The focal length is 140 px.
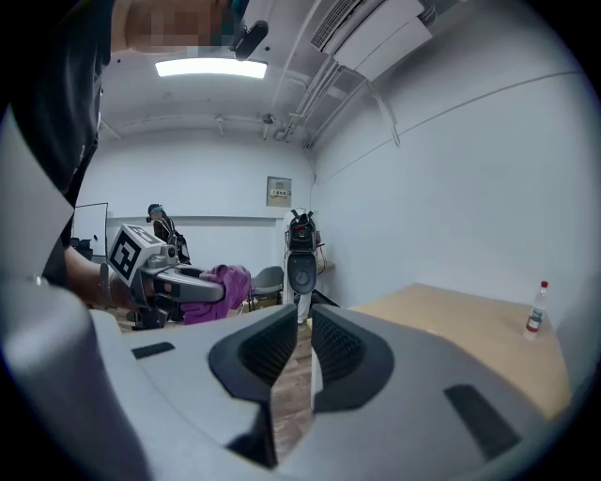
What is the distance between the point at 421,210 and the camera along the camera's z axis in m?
1.02

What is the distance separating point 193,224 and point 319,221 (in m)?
2.33

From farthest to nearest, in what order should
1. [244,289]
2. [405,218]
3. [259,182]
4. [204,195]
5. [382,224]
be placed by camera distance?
[259,182], [204,195], [382,224], [405,218], [244,289]

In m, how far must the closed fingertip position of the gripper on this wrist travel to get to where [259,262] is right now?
2.66

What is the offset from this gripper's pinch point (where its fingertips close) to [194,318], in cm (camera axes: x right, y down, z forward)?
(-14.6, 6.3, 5.0)

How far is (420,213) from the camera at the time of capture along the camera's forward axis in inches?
40.59

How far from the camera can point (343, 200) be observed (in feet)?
6.88

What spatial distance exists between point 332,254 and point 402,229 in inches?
50.34

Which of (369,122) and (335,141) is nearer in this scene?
(369,122)

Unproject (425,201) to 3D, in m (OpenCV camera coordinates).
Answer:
(1.061, -0.308, 0.972)

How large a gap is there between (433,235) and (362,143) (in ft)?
4.87

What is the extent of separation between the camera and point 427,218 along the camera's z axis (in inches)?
38.00

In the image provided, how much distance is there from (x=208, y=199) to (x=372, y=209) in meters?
2.56

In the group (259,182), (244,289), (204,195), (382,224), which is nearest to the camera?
(244,289)

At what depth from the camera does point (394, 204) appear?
1282 millimetres

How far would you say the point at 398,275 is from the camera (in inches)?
48.13

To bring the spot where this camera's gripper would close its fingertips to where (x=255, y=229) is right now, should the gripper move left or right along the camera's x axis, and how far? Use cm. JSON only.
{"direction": "left", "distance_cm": 86.9}

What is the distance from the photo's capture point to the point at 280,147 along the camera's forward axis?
276.9 cm

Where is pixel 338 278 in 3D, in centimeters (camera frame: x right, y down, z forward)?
(57.7, 66.0, 218.0)

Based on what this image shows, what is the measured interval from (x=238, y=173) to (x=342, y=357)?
9.615ft

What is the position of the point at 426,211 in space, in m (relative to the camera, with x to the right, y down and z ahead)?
(1.061, -0.218, 0.971)

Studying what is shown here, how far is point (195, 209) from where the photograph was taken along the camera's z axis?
6.817 ft

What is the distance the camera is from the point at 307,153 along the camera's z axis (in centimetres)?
304.3

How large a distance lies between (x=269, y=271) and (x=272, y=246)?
106.1 centimetres

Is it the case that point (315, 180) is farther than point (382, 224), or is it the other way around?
point (315, 180)

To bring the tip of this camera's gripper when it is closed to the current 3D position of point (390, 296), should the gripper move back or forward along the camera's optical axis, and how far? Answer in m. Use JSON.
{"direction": "forward", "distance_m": 0.776}

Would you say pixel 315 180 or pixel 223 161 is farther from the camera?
pixel 315 180
